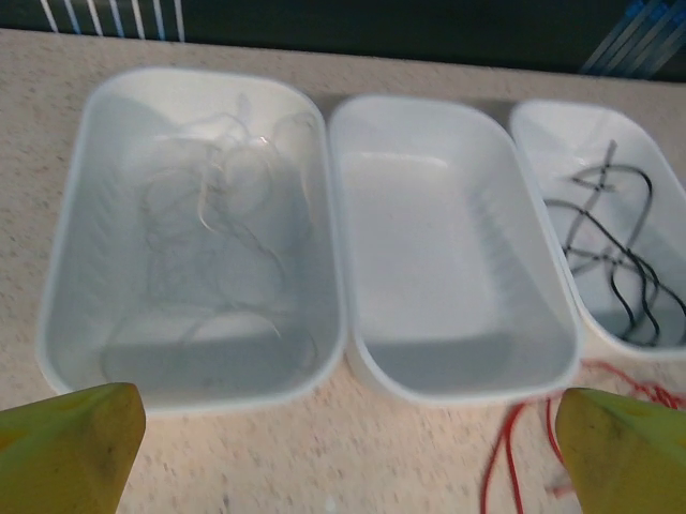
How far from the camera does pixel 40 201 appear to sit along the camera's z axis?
1.001 ft

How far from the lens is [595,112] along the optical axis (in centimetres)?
40.7

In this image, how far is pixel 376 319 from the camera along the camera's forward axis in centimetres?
32.0

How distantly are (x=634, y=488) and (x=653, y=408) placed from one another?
0.054 feet

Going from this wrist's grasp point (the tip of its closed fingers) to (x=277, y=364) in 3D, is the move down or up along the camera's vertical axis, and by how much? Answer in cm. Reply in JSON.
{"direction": "down", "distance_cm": 4.0}

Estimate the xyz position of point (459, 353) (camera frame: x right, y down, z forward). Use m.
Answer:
(0.090, 0.075, 0.322)

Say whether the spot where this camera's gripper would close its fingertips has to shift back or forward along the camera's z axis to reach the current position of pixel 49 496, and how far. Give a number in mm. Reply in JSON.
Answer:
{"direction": "back", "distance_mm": 26}

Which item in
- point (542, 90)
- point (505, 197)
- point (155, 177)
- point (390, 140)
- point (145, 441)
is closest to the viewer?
point (145, 441)

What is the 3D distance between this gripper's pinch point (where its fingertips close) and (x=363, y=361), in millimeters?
148

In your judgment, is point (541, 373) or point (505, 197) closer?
point (541, 373)

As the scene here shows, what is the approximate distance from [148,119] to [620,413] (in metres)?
0.353

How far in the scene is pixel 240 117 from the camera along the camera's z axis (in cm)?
34.8

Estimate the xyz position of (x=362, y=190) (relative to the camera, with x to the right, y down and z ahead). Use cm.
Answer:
(1.8, -5.9, 37.3)

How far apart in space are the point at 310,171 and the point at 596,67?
0.463 metres

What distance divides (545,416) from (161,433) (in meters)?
0.274

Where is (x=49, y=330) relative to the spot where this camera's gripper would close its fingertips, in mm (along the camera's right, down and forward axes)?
(-150, 3, 116)

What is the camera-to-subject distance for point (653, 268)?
39.5 cm

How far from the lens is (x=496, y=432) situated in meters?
0.303

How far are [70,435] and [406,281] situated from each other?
288mm

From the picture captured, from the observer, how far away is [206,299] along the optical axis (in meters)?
0.298

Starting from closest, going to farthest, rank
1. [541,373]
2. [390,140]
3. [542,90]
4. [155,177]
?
[541,373] < [155,177] < [390,140] < [542,90]

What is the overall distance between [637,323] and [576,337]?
14.2 cm

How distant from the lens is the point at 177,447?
0.255m

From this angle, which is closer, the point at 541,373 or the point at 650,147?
the point at 541,373

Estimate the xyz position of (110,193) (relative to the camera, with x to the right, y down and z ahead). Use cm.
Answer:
(-16.9, -4.6, 30.2)

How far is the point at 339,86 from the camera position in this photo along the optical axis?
17.06 inches

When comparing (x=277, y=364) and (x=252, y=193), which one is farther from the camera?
(x=252, y=193)
